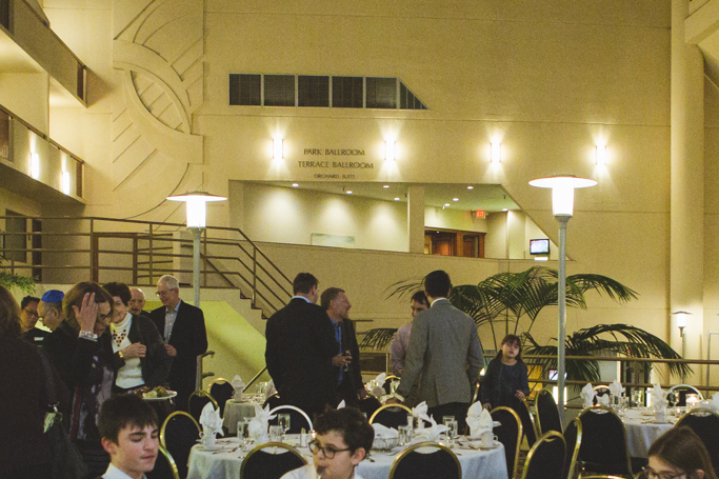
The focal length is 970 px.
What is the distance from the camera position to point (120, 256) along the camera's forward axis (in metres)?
16.4

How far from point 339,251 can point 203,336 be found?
8.78 metres

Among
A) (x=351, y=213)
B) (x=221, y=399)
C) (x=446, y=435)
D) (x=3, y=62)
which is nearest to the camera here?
(x=446, y=435)

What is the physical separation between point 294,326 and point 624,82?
1174 centimetres

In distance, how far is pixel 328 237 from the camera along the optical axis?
18.3m

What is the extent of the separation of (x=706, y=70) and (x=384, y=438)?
12821 mm

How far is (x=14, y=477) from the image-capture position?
415 cm

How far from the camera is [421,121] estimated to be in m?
16.5

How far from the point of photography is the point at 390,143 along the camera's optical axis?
16.5 m

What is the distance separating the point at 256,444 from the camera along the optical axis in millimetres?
5161

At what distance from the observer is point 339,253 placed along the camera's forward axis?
52.1 ft

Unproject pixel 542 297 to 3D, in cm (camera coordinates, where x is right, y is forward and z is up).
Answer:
(236, 1232, -74)

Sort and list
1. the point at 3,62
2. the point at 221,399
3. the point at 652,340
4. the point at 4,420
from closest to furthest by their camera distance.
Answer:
the point at 4,420, the point at 221,399, the point at 652,340, the point at 3,62

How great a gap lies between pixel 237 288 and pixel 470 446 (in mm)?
8944

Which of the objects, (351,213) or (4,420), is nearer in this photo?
(4,420)

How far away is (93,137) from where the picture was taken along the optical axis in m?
16.6

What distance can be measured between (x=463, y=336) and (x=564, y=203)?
1151 millimetres

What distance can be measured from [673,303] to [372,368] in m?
5.41

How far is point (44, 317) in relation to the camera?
6.84 m

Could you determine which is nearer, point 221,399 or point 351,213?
point 221,399

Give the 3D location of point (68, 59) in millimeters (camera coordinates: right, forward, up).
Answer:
(-4475, 16004, 2743)

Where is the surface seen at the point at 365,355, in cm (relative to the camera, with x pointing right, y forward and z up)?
(10, 1455, -175)

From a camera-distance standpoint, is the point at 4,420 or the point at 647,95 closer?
the point at 4,420
